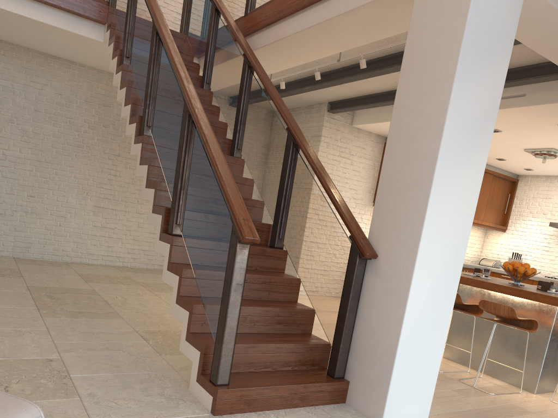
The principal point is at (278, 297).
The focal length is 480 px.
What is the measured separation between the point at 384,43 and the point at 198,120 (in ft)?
8.62

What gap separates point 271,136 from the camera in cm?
415

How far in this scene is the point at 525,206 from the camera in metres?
9.39

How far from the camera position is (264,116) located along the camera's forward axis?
168 inches

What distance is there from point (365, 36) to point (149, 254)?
4980 millimetres

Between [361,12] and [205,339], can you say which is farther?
[361,12]

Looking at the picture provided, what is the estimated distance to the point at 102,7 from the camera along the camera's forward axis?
17.8ft

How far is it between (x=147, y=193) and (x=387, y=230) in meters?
2.03

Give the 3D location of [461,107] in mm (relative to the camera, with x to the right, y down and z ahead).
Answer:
(1049, -1094, 2733)

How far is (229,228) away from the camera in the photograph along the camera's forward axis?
2.78 m

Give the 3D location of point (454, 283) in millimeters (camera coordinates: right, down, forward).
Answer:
(1128, -88, 3058)

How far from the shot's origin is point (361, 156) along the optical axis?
25.7 feet

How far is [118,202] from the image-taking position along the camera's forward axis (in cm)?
746

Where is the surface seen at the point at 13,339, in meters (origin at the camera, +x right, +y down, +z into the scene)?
(-1.92, 0.31, 3.43)

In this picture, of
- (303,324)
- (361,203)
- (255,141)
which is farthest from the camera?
(361,203)

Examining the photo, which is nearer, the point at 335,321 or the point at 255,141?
the point at 335,321

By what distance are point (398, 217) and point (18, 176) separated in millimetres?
5884

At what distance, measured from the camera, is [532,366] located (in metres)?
4.30

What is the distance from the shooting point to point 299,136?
12.3 ft

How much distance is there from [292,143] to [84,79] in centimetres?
460

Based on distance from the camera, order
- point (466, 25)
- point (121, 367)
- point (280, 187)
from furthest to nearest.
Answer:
point (280, 187)
point (121, 367)
point (466, 25)

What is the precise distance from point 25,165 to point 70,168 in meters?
0.58

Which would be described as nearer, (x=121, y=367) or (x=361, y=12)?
(x=121, y=367)
